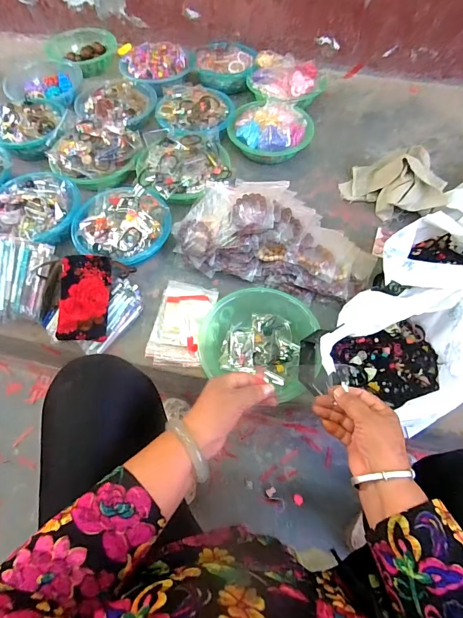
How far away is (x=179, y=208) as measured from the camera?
2.971ft

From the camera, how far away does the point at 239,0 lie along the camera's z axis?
1180mm

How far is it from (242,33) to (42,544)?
153.4 centimetres

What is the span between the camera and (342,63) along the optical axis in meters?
1.269

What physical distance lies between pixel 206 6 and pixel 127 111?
0.558 metres

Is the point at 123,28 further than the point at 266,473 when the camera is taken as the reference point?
Yes

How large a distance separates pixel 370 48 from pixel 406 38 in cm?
11.3

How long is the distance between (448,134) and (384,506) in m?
1.230

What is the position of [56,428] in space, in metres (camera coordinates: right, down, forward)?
(-0.211, 0.145, 0.430)

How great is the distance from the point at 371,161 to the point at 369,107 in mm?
368

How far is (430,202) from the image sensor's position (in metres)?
0.866

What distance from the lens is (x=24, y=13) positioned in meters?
1.373

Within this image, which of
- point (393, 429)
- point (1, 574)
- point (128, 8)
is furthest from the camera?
point (128, 8)

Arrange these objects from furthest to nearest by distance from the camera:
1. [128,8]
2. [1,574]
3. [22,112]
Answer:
[128,8], [22,112], [1,574]

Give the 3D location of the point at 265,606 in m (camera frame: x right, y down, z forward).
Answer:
(0.024, 0.210, 0.252)

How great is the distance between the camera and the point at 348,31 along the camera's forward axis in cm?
119.0

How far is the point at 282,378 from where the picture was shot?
0.704m

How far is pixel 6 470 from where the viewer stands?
826 millimetres

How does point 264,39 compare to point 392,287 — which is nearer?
point 392,287

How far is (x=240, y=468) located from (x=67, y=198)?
0.759 m

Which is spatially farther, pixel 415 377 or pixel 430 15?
pixel 430 15

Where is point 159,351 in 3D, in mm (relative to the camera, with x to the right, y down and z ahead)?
(-150, 90, 748)

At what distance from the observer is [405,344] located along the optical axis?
2.352 feet
